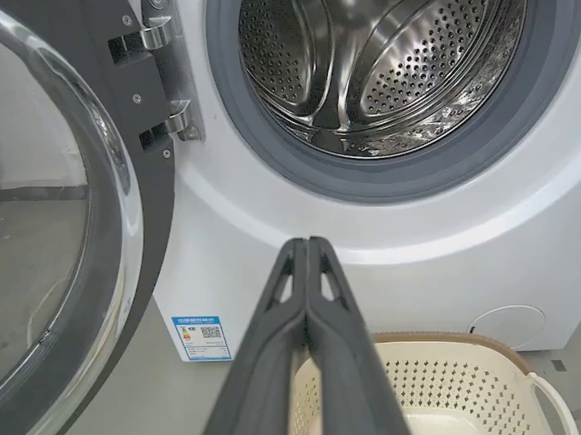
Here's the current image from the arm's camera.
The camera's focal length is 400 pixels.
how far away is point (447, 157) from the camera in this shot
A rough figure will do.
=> 44 centimeters from the camera.
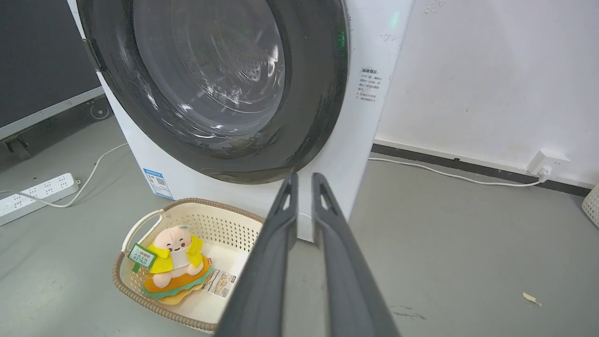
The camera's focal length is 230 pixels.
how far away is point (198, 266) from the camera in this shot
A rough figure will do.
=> 51 centimeters from the camera.
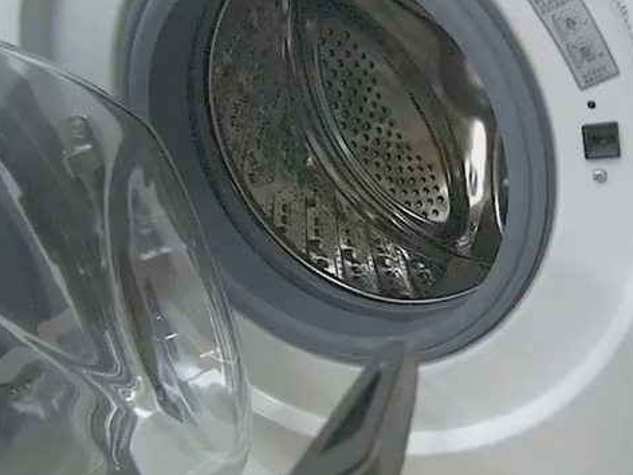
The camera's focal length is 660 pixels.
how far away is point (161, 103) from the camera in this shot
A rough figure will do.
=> 57 centimeters from the camera.
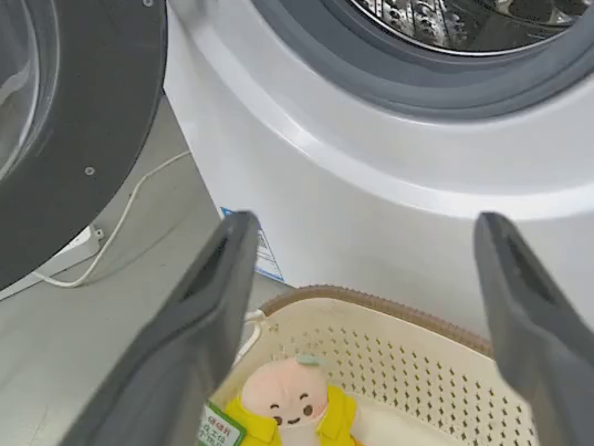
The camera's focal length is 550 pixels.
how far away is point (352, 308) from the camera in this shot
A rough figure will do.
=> 52 centimeters from the camera.
